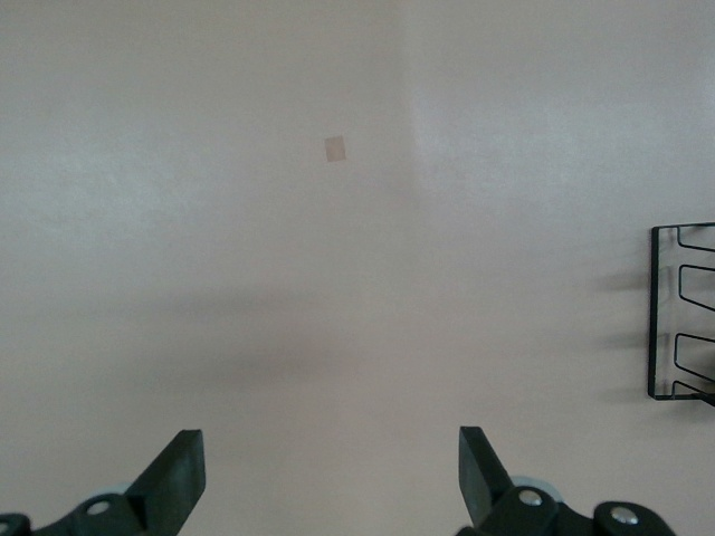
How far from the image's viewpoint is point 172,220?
568 millimetres

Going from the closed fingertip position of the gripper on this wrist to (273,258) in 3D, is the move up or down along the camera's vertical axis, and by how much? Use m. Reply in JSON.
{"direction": "up", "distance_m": 0.081}

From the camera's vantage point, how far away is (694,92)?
520 millimetres

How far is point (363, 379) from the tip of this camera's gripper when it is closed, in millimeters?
427

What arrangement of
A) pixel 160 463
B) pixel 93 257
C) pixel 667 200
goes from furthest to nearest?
pixel 93 257, pixel 667 200, pixel 160 463

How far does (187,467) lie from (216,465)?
539mm

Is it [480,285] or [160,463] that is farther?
[480,285]

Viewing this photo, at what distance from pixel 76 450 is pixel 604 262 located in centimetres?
77.1

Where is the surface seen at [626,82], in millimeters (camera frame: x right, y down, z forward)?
(322, -232, 522)

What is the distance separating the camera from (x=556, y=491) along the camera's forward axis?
1.921 feet

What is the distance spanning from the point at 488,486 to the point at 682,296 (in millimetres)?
577

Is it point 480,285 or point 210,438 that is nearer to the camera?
point 480,285

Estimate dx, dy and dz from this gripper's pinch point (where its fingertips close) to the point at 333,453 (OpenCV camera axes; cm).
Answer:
(-2.8, 18.9, 43.4)

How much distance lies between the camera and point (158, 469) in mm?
122

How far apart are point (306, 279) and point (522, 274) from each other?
0.916 ft

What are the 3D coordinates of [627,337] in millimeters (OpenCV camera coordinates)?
(347, 85, 560)

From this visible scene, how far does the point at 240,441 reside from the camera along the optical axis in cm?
60.3

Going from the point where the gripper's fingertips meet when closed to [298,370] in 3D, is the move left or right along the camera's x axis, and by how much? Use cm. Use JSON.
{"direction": "left", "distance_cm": 7.4}

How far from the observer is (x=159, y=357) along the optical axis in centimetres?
59.3

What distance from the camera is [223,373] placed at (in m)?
0.591

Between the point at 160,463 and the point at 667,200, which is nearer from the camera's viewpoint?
the point at 160,463

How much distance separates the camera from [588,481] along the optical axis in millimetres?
586

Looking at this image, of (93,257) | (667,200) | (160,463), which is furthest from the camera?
(93,257)

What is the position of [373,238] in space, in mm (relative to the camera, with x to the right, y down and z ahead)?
(16, -44, 559)

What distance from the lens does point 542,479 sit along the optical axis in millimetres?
589

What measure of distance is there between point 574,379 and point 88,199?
68.7cm

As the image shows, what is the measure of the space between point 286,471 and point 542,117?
1.900 feet
